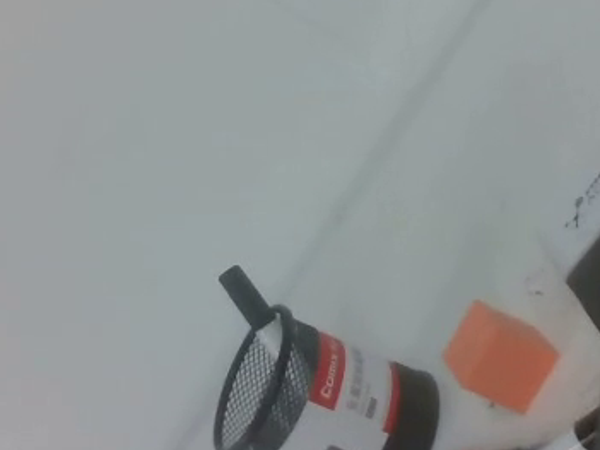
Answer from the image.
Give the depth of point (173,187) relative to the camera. about 88.3 cm
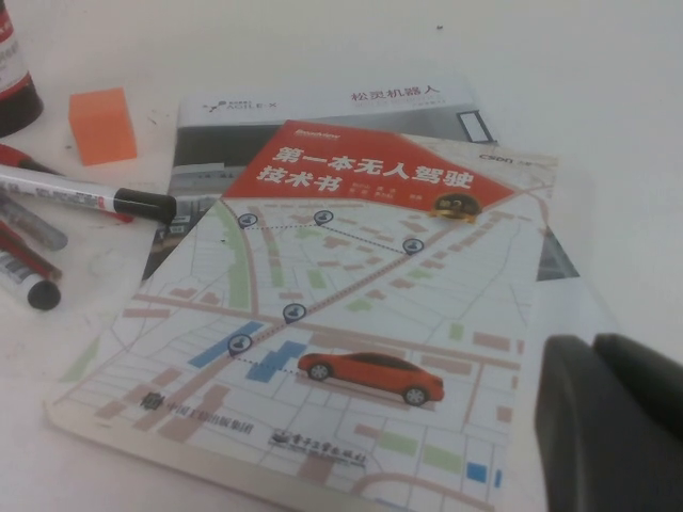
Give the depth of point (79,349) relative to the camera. about 30.4 cm
